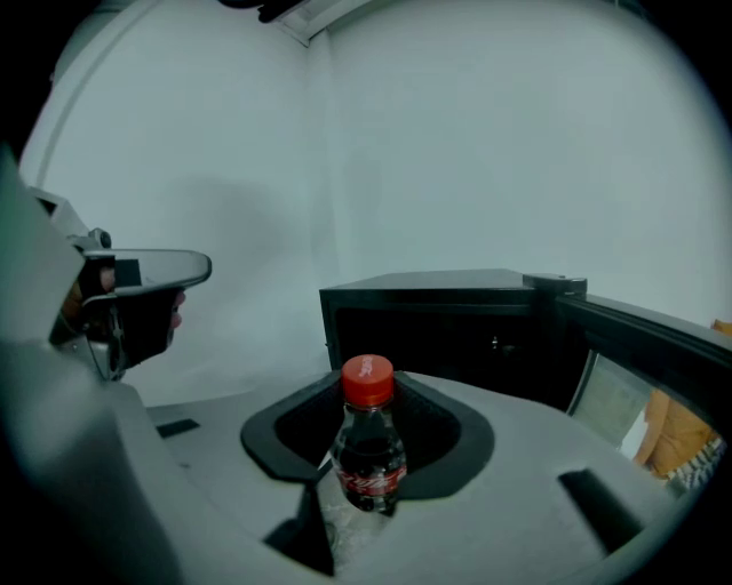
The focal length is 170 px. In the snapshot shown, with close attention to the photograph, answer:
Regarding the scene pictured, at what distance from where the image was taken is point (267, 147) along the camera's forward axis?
0.491 meters

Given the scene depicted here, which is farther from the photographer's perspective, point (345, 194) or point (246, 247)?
point (345, 194)

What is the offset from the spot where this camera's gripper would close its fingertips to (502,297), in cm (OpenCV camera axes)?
(17.6, -4.4, 7.6)

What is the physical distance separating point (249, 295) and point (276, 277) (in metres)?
0.111

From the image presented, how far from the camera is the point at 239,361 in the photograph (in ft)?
1.388

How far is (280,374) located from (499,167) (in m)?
0.960

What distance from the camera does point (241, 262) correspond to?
451 mm

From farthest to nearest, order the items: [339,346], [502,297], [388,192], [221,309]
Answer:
1. [388,192]
2. [221,309]
3. [339,346]
4. [502,297]

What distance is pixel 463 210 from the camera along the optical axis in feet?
1.453

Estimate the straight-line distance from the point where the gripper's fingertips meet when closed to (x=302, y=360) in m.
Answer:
0.601

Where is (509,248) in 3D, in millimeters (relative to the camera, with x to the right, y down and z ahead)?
(399, -117, 394)

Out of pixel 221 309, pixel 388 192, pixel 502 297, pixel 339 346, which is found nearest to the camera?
pixel 502 297

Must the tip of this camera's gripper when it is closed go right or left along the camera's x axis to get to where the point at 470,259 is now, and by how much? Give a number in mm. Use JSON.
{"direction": "right", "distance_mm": 310}

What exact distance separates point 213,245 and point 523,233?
2.817 feet

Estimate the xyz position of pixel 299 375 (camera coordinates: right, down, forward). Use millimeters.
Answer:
(-255, 322, 592)

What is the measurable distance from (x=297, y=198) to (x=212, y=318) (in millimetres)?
533

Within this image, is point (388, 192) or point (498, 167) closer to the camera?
point (498, 167)

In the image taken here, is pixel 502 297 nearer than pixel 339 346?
Yes

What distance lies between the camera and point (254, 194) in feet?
1.557

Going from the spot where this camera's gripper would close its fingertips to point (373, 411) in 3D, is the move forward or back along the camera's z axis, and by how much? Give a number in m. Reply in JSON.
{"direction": "back", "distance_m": 0.021}

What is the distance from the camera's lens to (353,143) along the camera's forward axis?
58.5cm

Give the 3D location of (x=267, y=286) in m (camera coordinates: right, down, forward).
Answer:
(-0.326, -0.014, 0.521)

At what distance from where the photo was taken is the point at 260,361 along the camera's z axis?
0.478 meters

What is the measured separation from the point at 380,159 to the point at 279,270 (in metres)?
0.542

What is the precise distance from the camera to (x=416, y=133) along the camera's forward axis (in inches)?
18.22

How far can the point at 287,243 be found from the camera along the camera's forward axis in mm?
590

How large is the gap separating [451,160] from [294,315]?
0.746 meters
